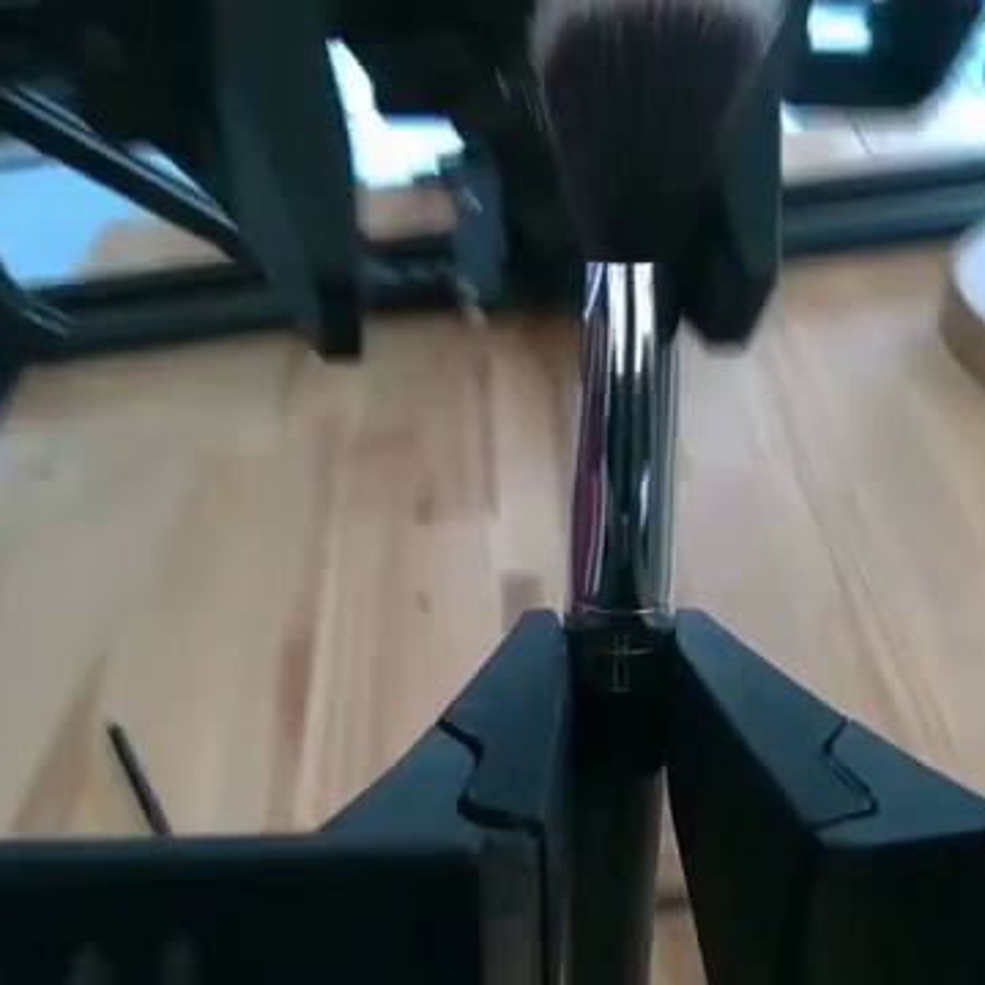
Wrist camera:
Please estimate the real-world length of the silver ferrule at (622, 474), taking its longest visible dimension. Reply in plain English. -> End to end, the silver ferrule at (622, 474) spans about 4.0cm.
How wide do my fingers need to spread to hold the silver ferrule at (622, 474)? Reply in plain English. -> To grasp the silver ferrule at (622, 474), the gripper must open about 1.0cm.
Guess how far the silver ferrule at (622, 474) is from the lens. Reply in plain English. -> From where the picture was taken, the silver ferrule at (622, 474) is about 9.5cm away.
